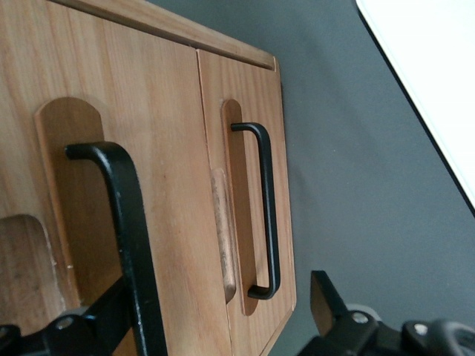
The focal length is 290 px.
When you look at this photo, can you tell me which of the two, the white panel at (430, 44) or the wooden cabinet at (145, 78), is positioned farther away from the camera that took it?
The white panel.
